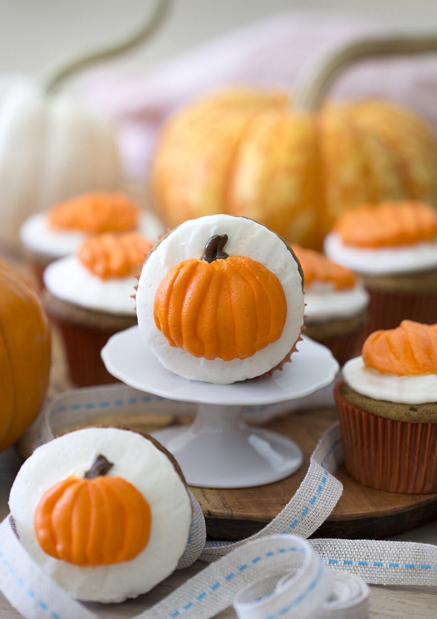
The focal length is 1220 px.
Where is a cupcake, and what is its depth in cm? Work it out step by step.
Position in the image: (102, 512)
Opposite edges: (20, 470), (182, 553)
Span in pixels = √((182 − 20)² + (553 − 470)²) = 182 px
Real span ≈ 6.6 cm
Distance = focal length × real span / span in pixels = 1220 × 6.6 / 182 = 44.2 cm
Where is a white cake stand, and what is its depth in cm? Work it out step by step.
Position in the image: (222, 412)
Opposite edges: (107, 369), (300, 449)
Span in pixels = √((300 − 107)² + (449 − 369)²) = 209 px
Real span ≈ 9.1 cm
Distance = focal length × real span / span in pixels = 1220 × 9.1 / 209 = 53.1 cm
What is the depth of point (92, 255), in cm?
62.7
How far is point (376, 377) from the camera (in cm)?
52.1
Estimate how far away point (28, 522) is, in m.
0.44
